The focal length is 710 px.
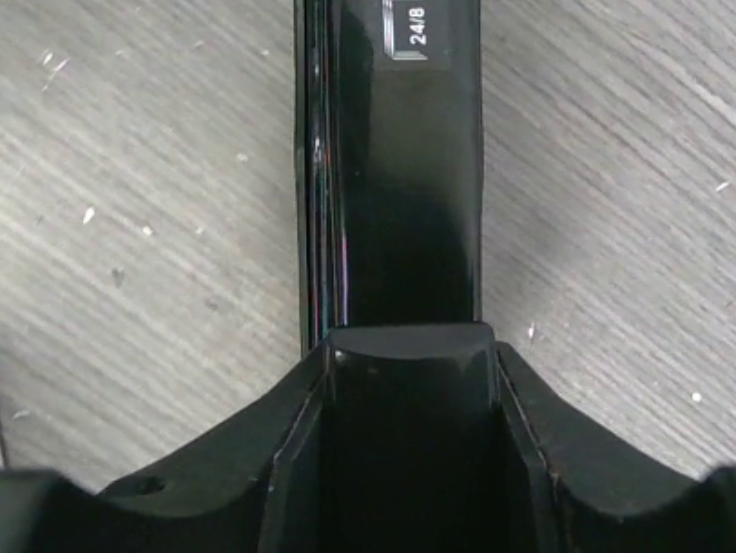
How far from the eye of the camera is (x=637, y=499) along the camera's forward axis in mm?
67

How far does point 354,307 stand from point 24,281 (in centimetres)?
9.3

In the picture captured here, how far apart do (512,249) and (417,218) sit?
5.8 centimetres

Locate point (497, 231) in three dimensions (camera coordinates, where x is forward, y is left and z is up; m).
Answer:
(0.163, -0.030, 0.010)

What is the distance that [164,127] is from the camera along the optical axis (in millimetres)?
161

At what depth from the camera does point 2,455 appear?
0.570 feet

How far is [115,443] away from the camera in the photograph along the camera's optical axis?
0.566ft

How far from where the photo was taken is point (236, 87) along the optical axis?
0.159m

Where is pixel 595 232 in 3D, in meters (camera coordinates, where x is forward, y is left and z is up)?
(0.163, -0.053, 0.010)

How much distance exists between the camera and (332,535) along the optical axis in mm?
105

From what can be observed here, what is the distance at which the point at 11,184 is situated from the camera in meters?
0.163

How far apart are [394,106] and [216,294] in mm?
75

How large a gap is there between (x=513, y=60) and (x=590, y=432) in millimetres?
94

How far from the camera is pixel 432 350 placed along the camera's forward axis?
0.104 m

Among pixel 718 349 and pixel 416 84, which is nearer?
pixel 416 84

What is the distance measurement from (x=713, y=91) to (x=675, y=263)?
0.133 feet

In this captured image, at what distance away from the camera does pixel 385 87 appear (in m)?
0.110

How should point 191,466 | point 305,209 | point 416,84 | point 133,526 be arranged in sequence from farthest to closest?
point 305,209, point 416,84, point 191,466, point 133,526

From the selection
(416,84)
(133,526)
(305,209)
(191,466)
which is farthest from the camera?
(305,209)

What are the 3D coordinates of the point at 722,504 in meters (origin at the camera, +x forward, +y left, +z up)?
(0.038, -0.020, -0.013)

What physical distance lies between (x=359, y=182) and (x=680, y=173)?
0.089 m

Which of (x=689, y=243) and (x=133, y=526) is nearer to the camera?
(x=133, y=526)
